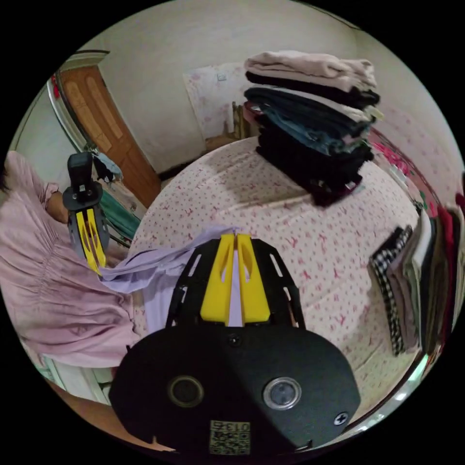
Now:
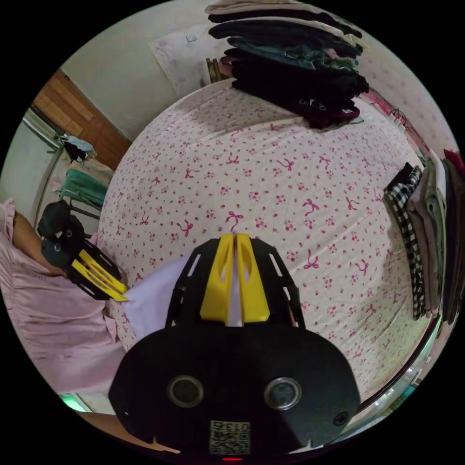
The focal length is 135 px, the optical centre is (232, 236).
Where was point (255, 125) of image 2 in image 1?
[272, 202]
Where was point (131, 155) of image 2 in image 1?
[164, 201]
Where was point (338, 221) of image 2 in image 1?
[325, 287]
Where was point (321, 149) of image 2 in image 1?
[321, 227]
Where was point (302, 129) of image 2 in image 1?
[309, 207]
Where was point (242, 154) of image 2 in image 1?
[260, 229]
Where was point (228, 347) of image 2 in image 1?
on the gripper
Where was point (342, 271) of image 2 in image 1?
[323, 322]
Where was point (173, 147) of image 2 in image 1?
[204, 208]
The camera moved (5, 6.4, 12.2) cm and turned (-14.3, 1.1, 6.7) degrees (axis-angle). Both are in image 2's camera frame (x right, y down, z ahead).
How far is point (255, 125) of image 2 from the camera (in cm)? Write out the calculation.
In image 1: (272, 202)
Lens distortion: too large to triangulate
Depth by eye ≈ 31.9 cm
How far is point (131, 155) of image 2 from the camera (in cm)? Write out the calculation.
In image 1: (164, 201)
Lens distortion: too large to triangulate
Depth by eye ≈ 39.8 cm
